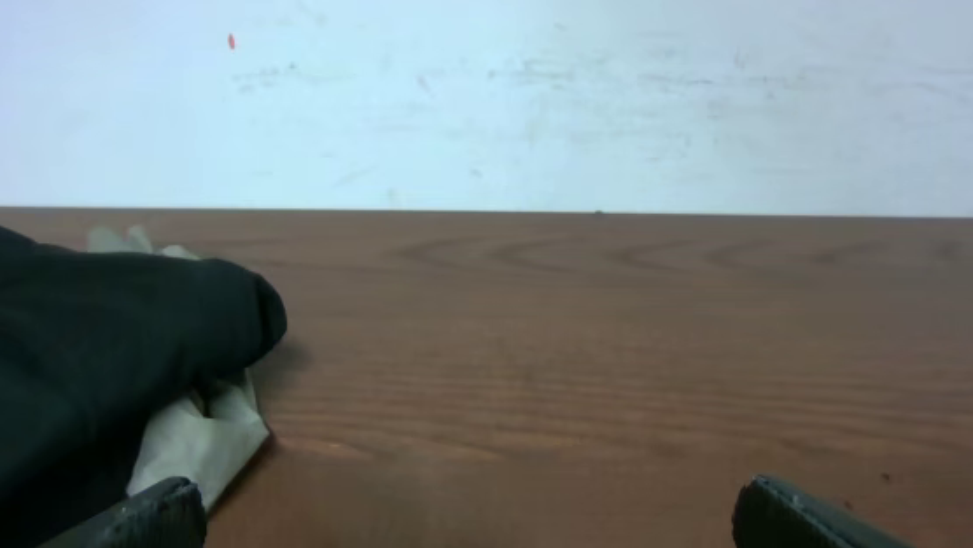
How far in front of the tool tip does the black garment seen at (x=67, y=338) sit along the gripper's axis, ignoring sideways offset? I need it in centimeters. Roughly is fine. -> Approximately 13 centimeters
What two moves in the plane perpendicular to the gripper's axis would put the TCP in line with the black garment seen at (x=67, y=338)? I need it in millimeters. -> 164 millimeters left and 40 millimeters down
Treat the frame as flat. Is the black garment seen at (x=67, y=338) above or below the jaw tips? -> Above
